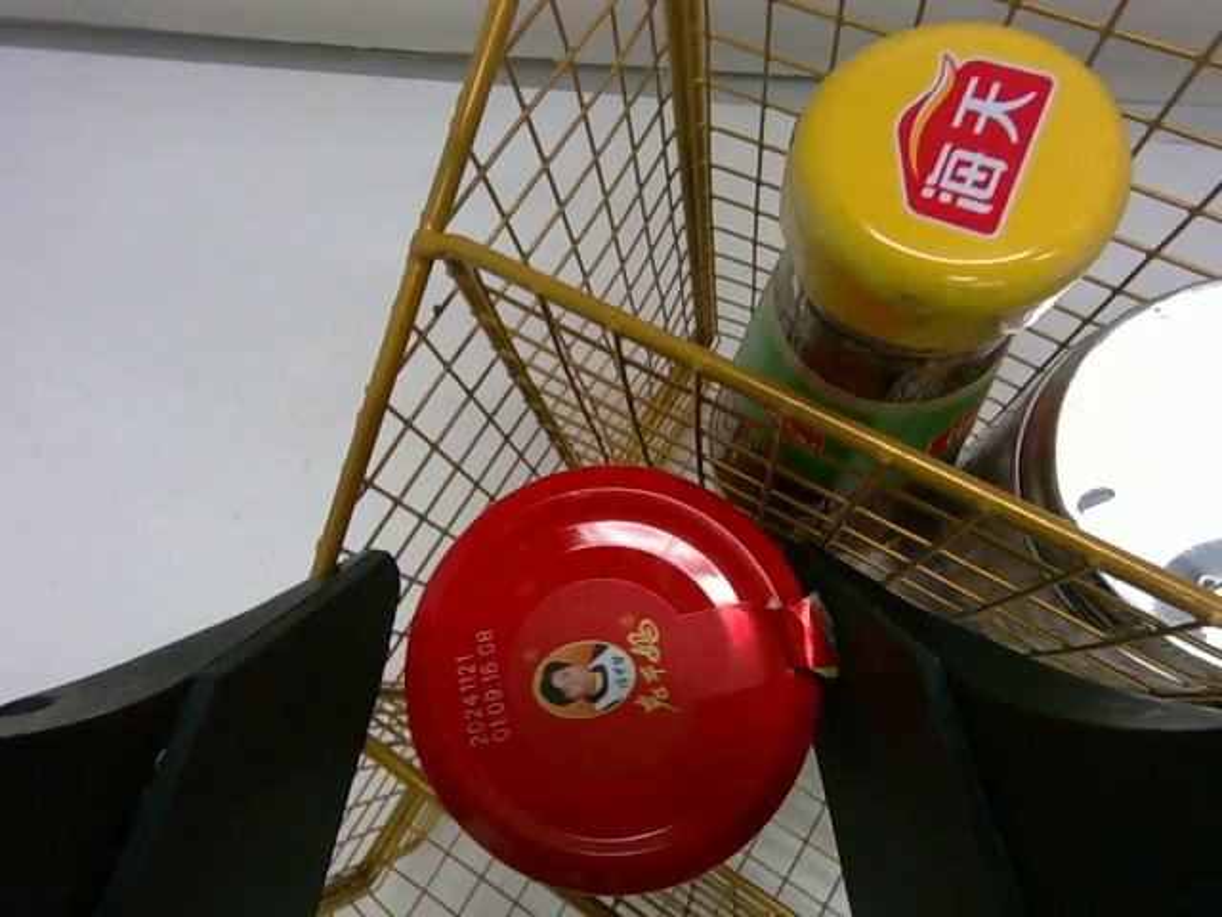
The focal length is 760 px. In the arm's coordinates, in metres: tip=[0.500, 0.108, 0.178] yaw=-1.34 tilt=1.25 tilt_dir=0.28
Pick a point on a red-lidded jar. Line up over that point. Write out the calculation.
Red-lidded jar: pixel (611, 677)
Spot straight below the gripper: (588, 561)
Gap right in the image ≈ 0.009 m
Gap up in the image ≈ -0.025 m
Image right, in the arm's axes = (cos(yaw), sin(yaw)) = (cos(-1.34), sin(-1.34)) = (0.229, -0.973)
Image up, in the arm's axes = (-sin(yaw), cos(yaw)) = (0.973, 0.229)
Move = gap right × image right + gap up × image up = 0.009 × (0.229, -0.973) + (-0.025) × (0.973, 0.229) = (-0.022, -0.014) m
New position = tip + move = (0.500, 0.108) + (-0.022, -0.014) = (0.478, 0.094) m
Distance to move = √((-0.022)² + (-0.014)²) = 0.026 m
Lined up before the move (within 0.02 m)? 0.026 ≥ 0.02, so no
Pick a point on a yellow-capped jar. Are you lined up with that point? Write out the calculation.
Yellow-capped jar: pixel (955, 172)
Spot straight below the gripper: (588, 561)
Gap right in the image ≈ 0.051 m
Gap up in the image ≈ 0.015 m
Image right, in the arm's axes = (cos(yaw), sin(yaw)) = (cos(-1.34), sin(-1.34)) = (0.229, -0.973)
Image up, in the arm's axes = (-sin(yaw), cos(yaw)) = (0.973, 0.229)
Move = gap right × image right + gap up × image up = 0.051 × (0.229, -0.973) + 0.015 × (0.973, 0.229) = (0.026, -0.046) m
New position = tip + move = (0.500, 0.108) + (0.026, -0.046) = (0.526, 0.062) m
Distance to move = √(0.026² + (-0.046)²) = 0.053 m
Lined up (within 0.02 m)? 0.053 ≥ 0.02, so no
